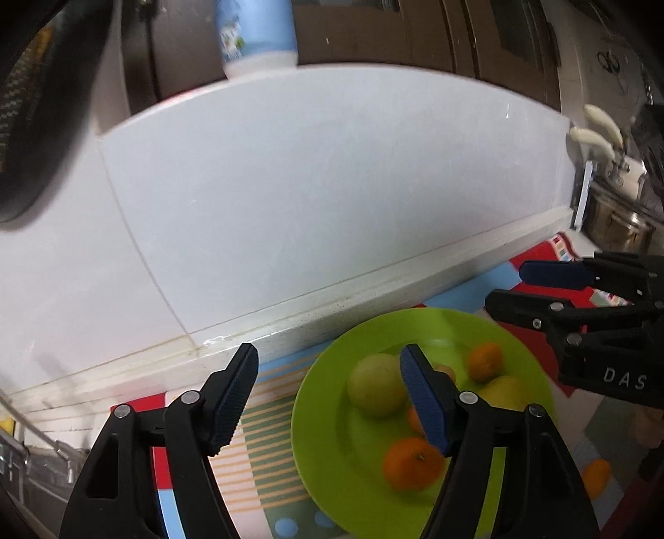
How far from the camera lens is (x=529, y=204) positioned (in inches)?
11.44

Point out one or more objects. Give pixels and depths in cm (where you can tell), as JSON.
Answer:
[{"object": "yellow fruit", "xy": [504, 392], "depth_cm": 13.2}, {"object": "green fruit", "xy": [375, 390], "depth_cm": 16.3}, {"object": "blue bottle", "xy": [257, 37]}, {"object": "lime-green plate", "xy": [327, 447], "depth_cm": 15.8}]

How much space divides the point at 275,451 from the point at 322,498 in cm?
6.1

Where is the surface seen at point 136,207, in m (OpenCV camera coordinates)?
(-0.135, -0.052, 0.135)

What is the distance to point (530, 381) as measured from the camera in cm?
15.7

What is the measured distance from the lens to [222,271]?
7.40 inches

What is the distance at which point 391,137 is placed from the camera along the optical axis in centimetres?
17.6

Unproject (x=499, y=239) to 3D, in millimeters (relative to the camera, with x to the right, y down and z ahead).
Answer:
(228, -57, 283)

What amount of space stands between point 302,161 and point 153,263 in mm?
136

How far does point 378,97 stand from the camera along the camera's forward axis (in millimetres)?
153

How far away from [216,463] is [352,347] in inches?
6.43

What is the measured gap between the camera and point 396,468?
0.400ft

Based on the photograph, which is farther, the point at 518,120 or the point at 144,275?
the point at 518,120

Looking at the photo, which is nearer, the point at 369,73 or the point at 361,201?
the point at 369,73

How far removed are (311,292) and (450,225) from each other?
164 mm

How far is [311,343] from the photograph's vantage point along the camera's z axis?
24.1 cm

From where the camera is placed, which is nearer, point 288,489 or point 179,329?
point 288,489

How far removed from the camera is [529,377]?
16.1 cm
